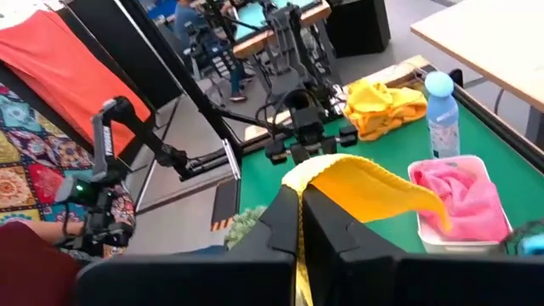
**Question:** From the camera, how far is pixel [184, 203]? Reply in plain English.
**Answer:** The depth at pixel [184, 203] is 243 centimetres.

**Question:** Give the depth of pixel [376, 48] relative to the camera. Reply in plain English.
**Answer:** The depth of pixel [376, 48] is 275 centimetres.

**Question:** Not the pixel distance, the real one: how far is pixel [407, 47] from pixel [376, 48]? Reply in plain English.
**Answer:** The Euclidean distance from pixel [407, 47] to pixel [376, 48] measures 29 centimetres.

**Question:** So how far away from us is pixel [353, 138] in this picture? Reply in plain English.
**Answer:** From the lens, pixel [353, 138] is about 55 centimetres away.

